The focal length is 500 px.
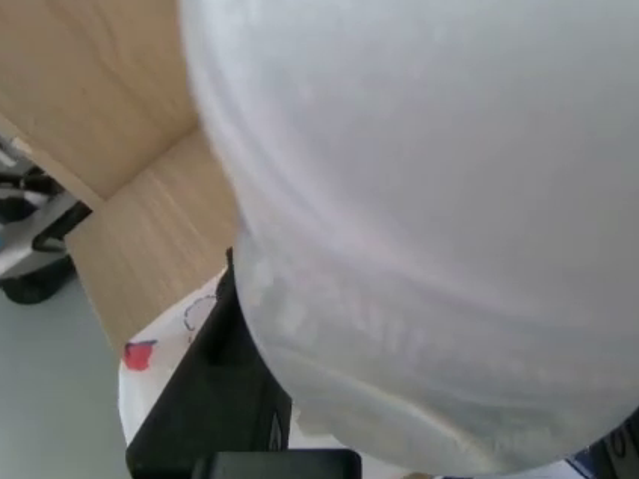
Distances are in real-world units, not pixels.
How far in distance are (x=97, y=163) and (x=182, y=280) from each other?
0.246 meters

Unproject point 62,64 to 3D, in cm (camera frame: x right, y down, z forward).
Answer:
(-27.9, -19.3, 57.9)

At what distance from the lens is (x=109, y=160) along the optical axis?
65.6 centimetres

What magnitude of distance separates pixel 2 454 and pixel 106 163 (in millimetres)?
1171

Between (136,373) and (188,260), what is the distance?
0.185m

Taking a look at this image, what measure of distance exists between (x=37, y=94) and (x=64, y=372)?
3.852 feet

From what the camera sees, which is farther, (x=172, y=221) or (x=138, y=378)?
(x=172, y=221)

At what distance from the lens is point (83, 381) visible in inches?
58.33

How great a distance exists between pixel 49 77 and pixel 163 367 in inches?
15.54

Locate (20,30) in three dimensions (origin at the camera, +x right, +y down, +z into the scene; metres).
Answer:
(-0.304, -0.215, 0.548)

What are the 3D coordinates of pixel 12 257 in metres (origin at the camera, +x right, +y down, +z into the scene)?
(-0.909, 0.054, 1.600)

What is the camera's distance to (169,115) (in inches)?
25.88

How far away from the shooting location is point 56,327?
1667 millimetres

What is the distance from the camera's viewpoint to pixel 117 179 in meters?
0.672

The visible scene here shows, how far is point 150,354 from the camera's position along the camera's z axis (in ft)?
1.166

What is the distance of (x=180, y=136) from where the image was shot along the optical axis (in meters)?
0.677

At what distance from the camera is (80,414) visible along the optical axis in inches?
55.59

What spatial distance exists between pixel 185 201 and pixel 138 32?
202 mm

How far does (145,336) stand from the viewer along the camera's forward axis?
0.358 meters
